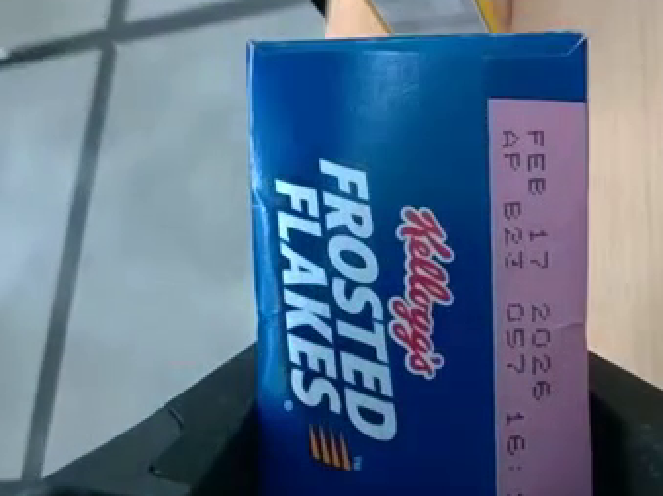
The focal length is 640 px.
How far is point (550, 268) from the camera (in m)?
0.07
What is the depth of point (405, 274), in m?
0.07
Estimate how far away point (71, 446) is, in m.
1.60
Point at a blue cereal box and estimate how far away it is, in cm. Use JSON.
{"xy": [419, 133], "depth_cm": 7.2}
